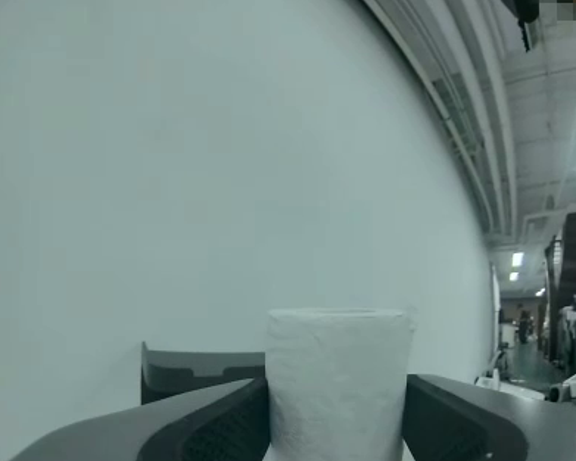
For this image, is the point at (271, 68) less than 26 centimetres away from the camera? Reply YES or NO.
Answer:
NO
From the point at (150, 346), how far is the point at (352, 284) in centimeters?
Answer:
36.2 centimetres
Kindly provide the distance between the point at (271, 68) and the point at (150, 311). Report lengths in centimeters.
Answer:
46.2 centimetres
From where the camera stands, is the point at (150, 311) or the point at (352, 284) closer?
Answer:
the point at (150, 311)
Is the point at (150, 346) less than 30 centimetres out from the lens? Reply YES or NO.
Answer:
YES
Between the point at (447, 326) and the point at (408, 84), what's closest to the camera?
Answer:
the point at (447, 326)
